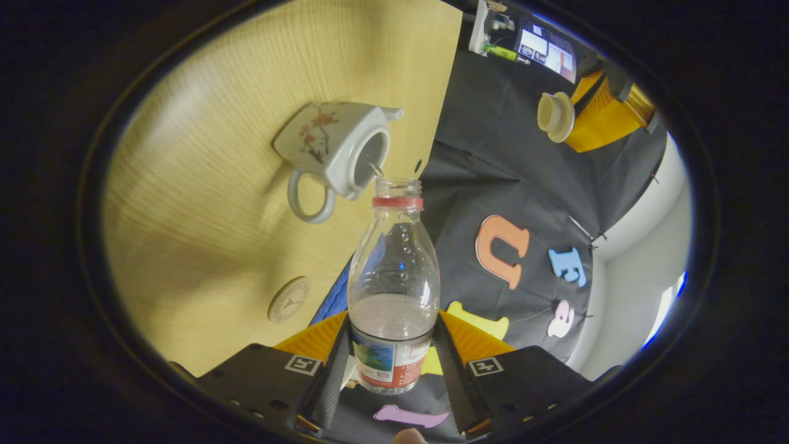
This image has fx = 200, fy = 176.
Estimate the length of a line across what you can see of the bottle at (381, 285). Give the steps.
Real span ≈ 5.2 cm
Opposite edges: (348, 285), (439, 285)
Span in the image = 439 - 348 = 91 px
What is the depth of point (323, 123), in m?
0.079
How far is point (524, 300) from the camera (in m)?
0.630
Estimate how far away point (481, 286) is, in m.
0.622
